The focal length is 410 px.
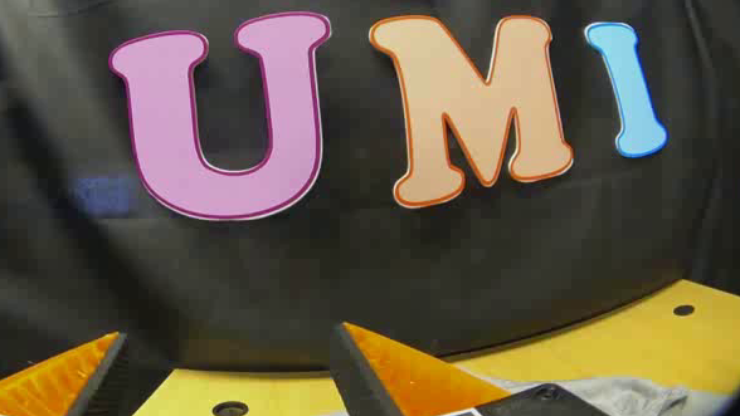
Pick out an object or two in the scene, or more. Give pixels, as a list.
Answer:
- wooden table (632, 342)

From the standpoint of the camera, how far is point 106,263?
0.51 m

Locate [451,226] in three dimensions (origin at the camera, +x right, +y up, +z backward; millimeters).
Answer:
(128, -35, -621)

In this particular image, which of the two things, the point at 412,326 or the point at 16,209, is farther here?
the point at 412,326

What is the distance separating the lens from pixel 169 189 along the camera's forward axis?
1.700ft

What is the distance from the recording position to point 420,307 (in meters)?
0.64

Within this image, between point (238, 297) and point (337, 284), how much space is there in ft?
0.50

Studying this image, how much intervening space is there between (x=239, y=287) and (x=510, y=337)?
1.595ft

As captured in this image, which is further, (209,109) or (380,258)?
(380,258)

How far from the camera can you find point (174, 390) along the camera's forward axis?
562mm

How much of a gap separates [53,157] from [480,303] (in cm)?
73.0

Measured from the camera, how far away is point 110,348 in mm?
112

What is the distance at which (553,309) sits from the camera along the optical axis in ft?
2.20

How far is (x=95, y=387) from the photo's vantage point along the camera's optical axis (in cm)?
8.6

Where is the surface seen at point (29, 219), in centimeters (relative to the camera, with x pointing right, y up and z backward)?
(-50.4, -3.9, -45.1)

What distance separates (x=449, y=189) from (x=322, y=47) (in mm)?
305

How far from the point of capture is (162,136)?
19.85 inches
